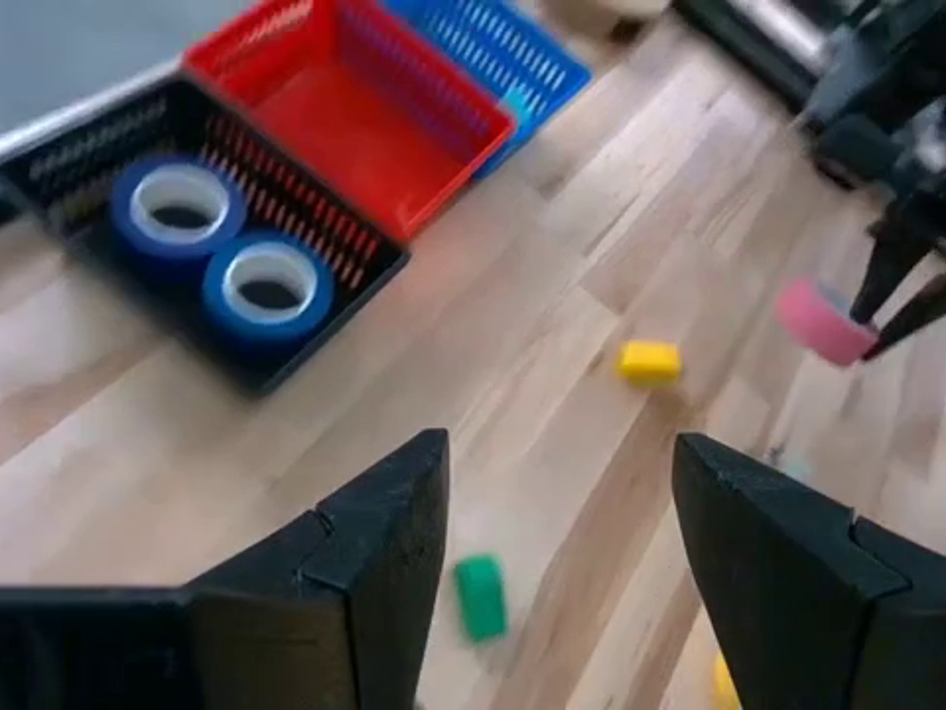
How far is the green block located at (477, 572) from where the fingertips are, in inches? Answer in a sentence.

The straight-line distance between the gripper tips and the green block located at (477, 572) is 8.4 inches.

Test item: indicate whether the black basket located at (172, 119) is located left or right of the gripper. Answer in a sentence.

Relative to my fingers, the black basket located at (172, 119) is on my left.

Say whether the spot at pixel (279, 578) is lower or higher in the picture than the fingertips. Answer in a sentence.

The spot at pixel (279, 578) is lower in the picture.

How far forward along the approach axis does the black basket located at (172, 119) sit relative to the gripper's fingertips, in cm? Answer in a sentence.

Only counting the approach direction, the black basket located at (172, 119) is forward of the fingertip plane by 26.2 centimeters.

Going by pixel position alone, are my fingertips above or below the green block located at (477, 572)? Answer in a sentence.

In the photo, the fingertips are above the green block located at (477, 572).

